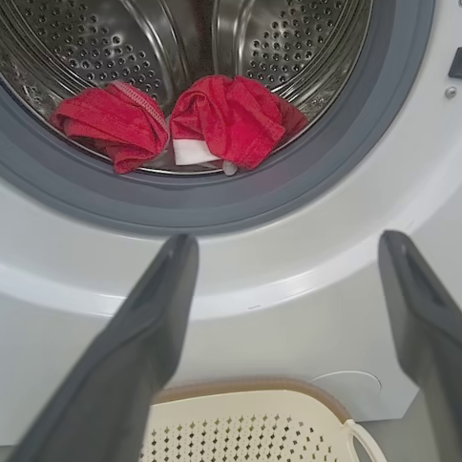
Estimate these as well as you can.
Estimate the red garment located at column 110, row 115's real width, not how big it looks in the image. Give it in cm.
8.2 cm
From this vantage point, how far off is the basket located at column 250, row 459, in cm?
I'd estimate 52.7 cm.
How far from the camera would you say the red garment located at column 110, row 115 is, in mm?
Somewhere near 397 mm.
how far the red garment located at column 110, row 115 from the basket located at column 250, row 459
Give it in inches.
That's roughly 15.8 in.
